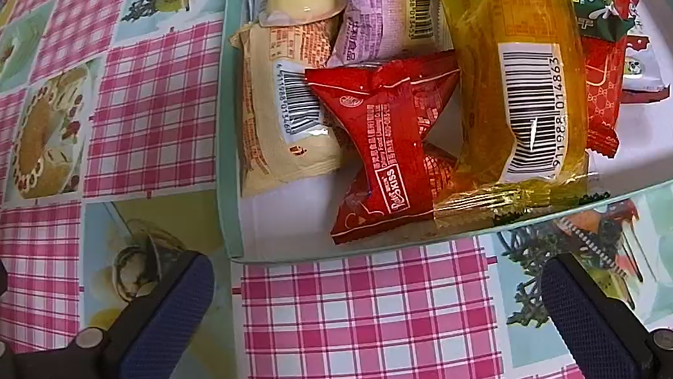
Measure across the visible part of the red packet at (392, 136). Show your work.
Physical size ≈ 6.7 cm
Edges: (380, 67), (407, 221)
Size in the image = √((407 − 380)² + (221 − 67)²) = 156 px
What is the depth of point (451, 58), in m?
0.17
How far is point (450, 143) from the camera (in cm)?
17.2
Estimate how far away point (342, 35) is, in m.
0.18
